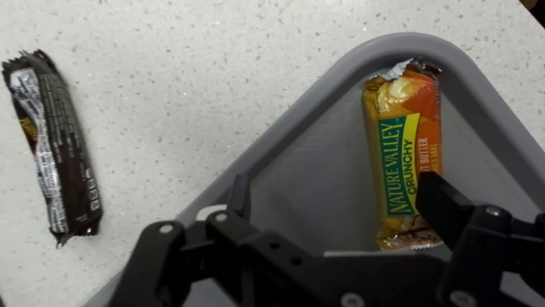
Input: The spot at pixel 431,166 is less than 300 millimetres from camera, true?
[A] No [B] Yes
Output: B
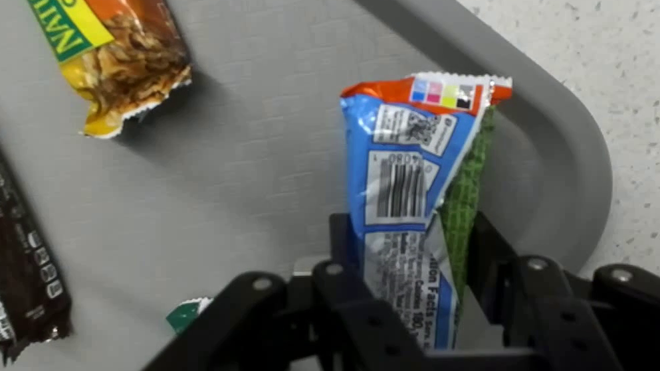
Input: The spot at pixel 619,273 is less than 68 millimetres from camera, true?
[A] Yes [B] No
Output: B
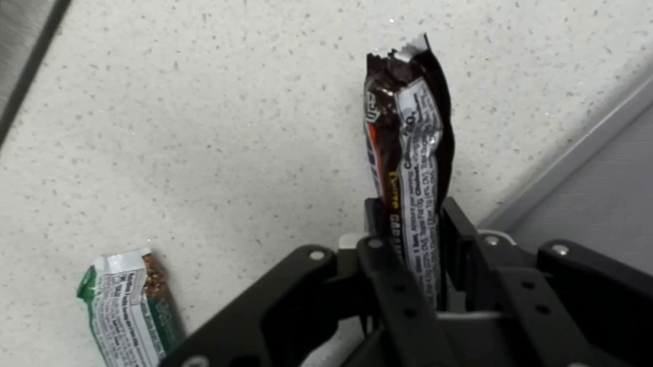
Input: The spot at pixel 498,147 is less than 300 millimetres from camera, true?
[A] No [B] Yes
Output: B
